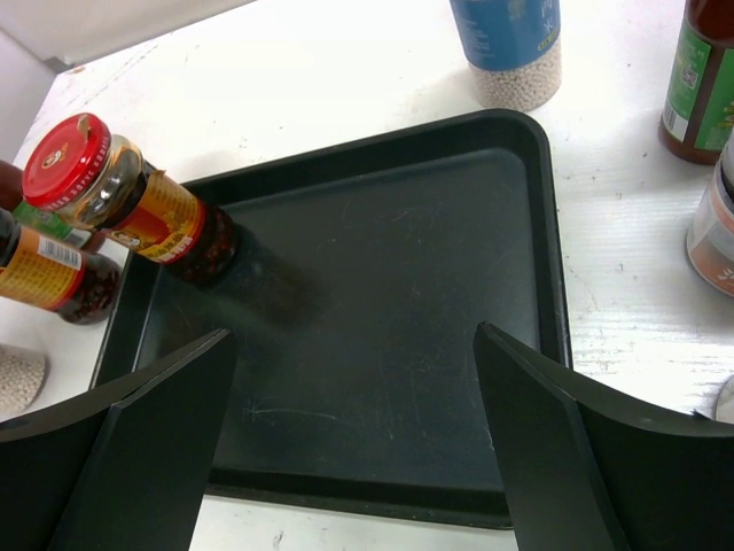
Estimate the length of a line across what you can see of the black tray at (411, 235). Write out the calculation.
Real size ≈ 23.8 cm
Edge pixels: (315, 507), (359, 141)
Size in the image = √((359 - 315)² + (507 - 141)²) = 369 px
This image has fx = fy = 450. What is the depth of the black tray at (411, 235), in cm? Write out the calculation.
Depth = focal length · real size / size in the image = 450 · 23.8 / 369 = 29.0 cm
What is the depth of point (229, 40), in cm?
50.2
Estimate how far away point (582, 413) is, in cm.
7.6
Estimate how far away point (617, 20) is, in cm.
30.5
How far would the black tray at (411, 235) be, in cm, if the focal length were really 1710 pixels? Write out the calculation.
Depth = focal length · real size / size in the image = 1710 · 23.8 / 369 = 110.3 cm
